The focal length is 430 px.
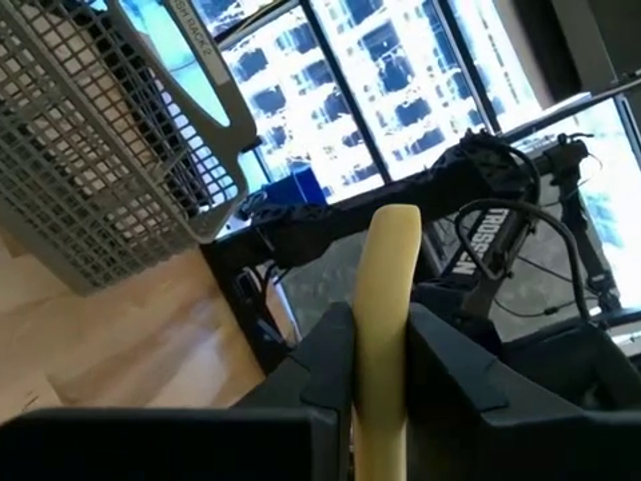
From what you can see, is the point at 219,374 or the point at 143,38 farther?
the point at 219,374

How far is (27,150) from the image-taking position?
1.055 ft

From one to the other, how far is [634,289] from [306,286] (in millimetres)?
2325

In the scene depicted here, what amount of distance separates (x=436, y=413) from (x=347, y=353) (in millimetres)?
20

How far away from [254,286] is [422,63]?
2770mm

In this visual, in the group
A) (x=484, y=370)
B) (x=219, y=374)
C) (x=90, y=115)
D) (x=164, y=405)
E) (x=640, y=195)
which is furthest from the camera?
(x=640, y=195)

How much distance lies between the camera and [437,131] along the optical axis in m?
3.058

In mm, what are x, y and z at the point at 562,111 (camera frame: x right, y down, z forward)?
(1596, -849, 2821)

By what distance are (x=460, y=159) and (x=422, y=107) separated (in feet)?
9.000

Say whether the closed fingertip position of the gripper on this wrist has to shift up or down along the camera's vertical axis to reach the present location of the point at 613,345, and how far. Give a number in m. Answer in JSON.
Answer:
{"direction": "down", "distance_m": 0.046}

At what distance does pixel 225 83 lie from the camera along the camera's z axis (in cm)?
36.4

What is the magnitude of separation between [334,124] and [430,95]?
2.303 ft

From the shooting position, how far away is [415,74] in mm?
2993

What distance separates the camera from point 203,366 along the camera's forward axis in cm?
51.6

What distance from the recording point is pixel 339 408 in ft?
0.199

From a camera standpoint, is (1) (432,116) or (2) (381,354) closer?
(2) (381,354)

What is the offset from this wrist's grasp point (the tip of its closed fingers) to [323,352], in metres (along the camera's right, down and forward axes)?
(-0.011, -0.001, -0.036)

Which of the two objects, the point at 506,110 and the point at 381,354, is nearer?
the point at 381,354

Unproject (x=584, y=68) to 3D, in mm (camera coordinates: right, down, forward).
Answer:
(1681, -1094, 2725)

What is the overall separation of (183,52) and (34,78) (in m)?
0.111

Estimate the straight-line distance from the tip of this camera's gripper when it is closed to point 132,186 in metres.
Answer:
0.293

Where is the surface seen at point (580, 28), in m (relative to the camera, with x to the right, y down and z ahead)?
(1.632, -1.331, 2.688)

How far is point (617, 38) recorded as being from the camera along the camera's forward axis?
261.8 cm

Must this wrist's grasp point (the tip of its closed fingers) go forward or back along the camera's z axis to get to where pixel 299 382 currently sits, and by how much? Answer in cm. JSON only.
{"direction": "back", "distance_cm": 4.6}

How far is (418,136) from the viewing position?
10.124 ft

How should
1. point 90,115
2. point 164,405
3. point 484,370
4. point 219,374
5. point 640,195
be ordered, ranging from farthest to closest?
1. point 640,195
2. point 219,374
3. point 164,405
4. point 90,115
5. point 484,370

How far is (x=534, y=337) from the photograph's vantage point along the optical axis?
11.68 inches
